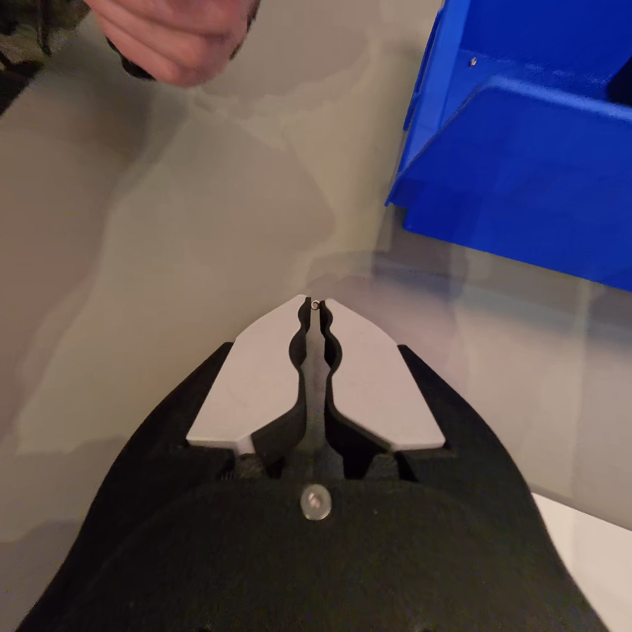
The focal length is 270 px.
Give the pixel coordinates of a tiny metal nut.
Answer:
[315,304]

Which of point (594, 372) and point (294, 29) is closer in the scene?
point (594, 372)

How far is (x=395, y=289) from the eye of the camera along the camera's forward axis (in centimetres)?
17.6

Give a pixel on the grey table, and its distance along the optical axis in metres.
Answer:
[171,239], 0.182 metres

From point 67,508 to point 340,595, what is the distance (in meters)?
0.178

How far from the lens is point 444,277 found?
0.586ft

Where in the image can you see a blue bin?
(530, 164)

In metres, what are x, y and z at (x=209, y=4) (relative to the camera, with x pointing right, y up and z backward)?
(-0.043, 0.127, -0.108)

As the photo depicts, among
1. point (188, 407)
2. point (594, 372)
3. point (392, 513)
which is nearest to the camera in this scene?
point (392, 513)

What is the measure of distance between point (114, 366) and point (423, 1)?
40.5cm

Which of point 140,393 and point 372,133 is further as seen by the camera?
point 372,133

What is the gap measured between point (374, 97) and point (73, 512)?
0.342 m

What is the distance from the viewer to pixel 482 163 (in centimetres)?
11.4

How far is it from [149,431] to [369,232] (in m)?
0.168

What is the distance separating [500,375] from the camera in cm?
16.2

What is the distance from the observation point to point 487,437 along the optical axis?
6.6 centimetres

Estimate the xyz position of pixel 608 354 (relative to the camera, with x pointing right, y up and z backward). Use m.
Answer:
(0.183, -0.024, -0.166)

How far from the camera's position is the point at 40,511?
0.458ft

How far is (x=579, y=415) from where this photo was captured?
0.515ft

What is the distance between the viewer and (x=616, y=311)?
0.568 ft
